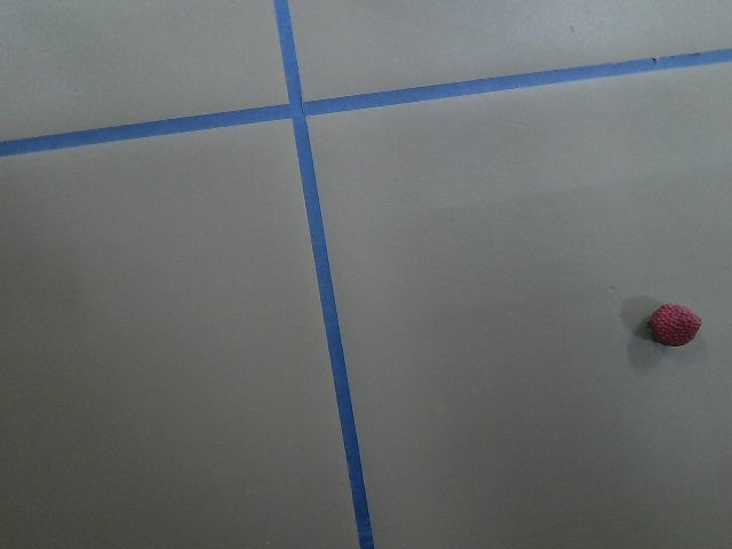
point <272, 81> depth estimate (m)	0.372
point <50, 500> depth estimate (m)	0.360
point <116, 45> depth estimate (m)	0.363
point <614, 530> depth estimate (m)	0.393
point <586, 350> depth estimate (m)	0.391
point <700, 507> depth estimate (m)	0.398
